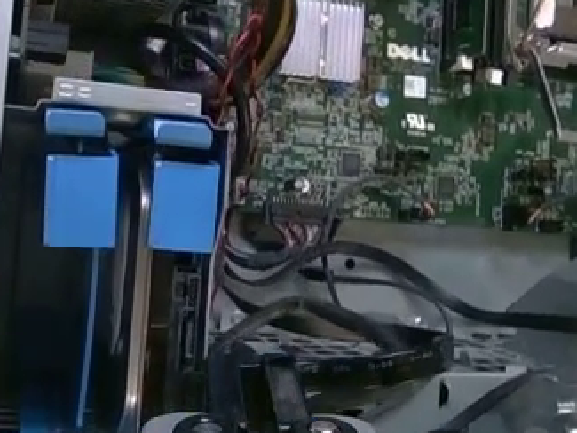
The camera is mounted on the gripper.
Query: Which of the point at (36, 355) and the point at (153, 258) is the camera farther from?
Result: The point at (36, 355).
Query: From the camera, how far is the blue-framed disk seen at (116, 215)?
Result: 21.1 centimeters.
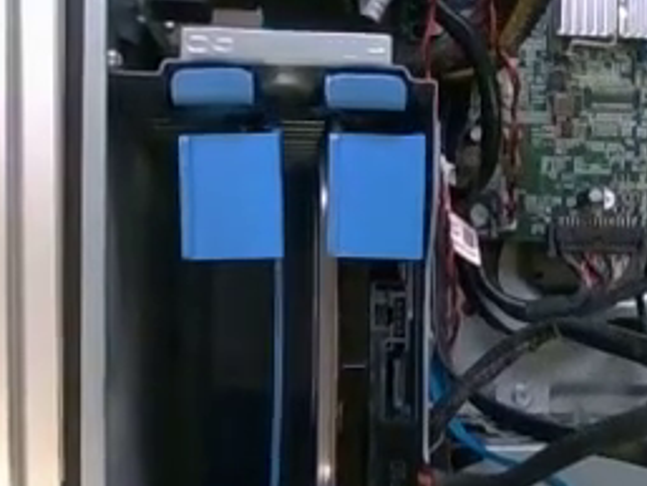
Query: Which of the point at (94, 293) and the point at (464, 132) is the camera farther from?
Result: The point at (464, 132).
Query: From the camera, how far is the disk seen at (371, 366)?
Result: 21.3 centimeters.
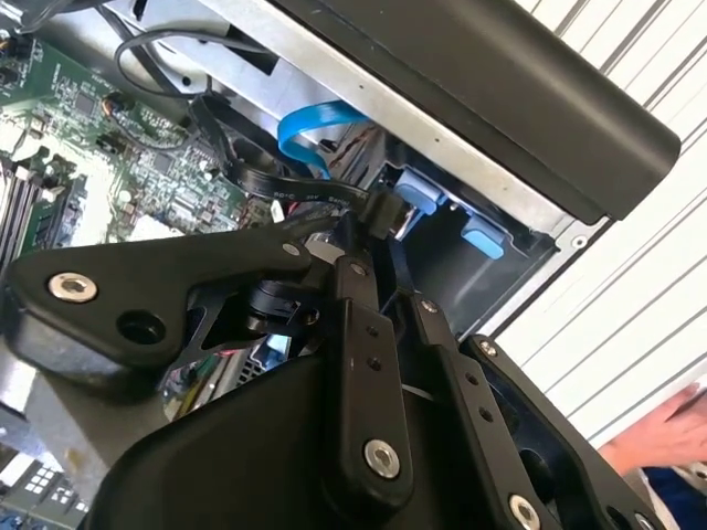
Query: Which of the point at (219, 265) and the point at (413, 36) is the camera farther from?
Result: The point at (413, 36).
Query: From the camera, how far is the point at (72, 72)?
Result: 27.8 centimeters.
